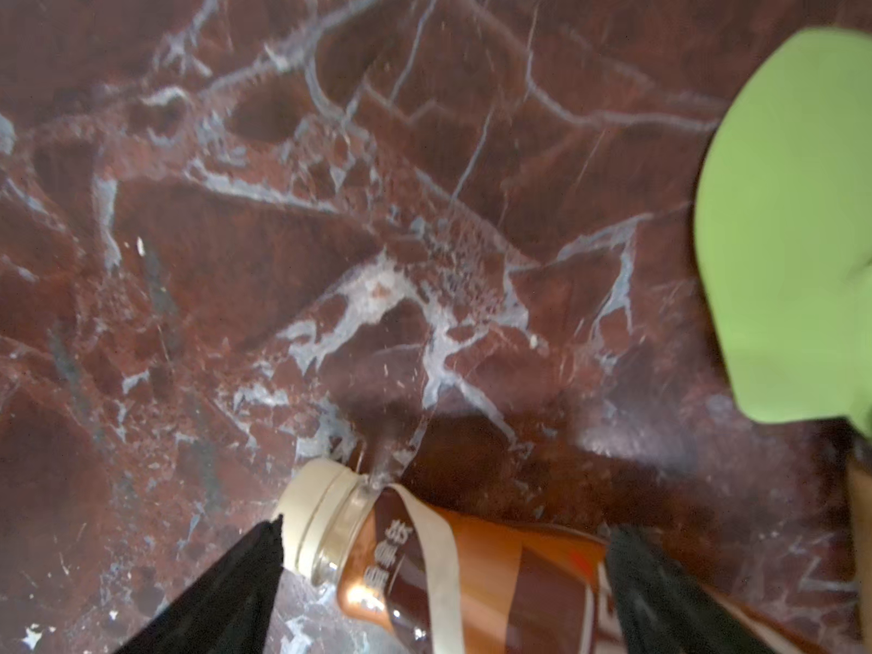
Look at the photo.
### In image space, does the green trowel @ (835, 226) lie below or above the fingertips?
above

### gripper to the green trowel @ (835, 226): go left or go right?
right

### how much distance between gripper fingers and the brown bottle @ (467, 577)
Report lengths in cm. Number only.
1.5

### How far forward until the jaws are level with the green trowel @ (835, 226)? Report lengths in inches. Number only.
1.5

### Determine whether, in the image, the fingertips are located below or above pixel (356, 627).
above

